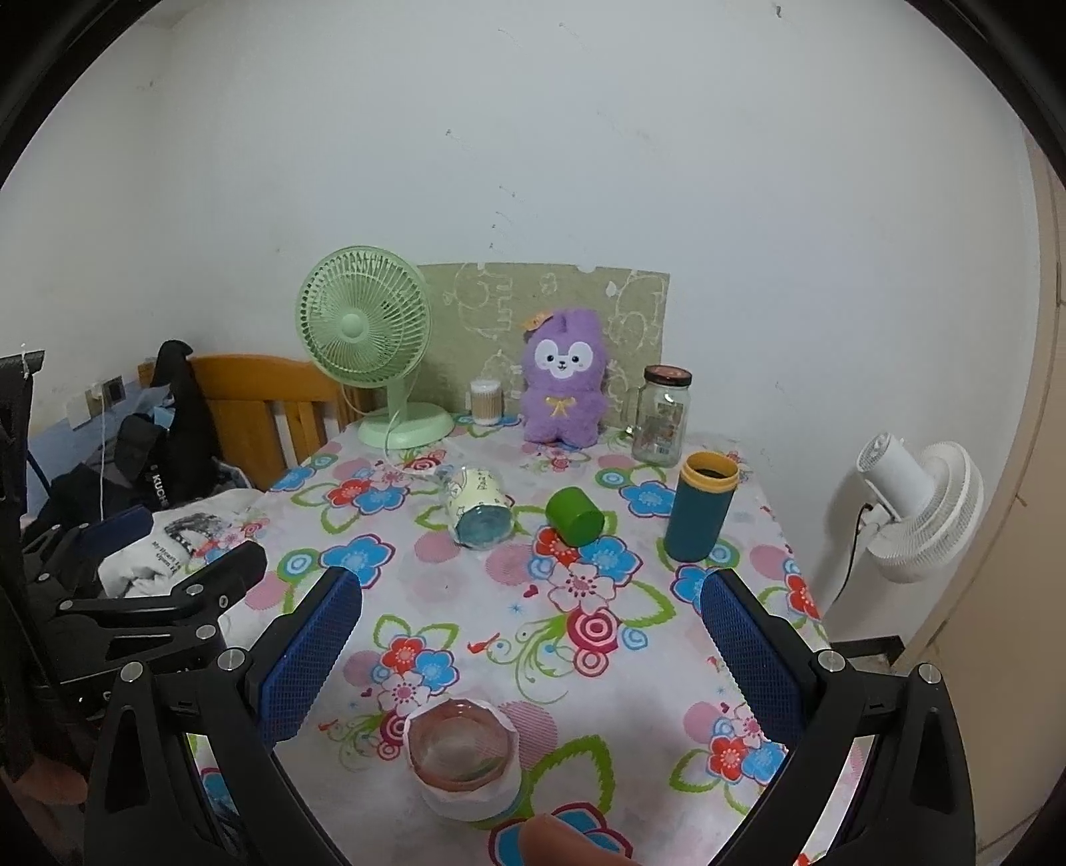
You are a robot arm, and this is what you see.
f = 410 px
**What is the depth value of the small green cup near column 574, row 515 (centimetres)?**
Roughly 41.6 cm.

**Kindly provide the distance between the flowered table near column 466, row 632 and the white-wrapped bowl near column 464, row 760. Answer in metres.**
The distance is about 0.163 m.

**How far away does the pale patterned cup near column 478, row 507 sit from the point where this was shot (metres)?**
The depth is 0.403 m.

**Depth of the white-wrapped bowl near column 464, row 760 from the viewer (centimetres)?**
About 16.7 cm.

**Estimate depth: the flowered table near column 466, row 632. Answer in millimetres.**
Its depth is about 329 mm.

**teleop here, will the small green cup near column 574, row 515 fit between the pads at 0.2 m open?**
Yes

